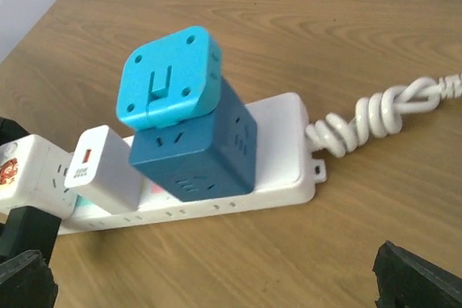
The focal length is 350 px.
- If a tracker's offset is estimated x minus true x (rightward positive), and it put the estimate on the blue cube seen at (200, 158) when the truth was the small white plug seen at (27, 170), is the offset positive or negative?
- positive
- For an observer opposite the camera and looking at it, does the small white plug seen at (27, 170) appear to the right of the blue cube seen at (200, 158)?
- yes
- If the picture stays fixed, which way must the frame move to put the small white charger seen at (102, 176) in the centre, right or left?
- left
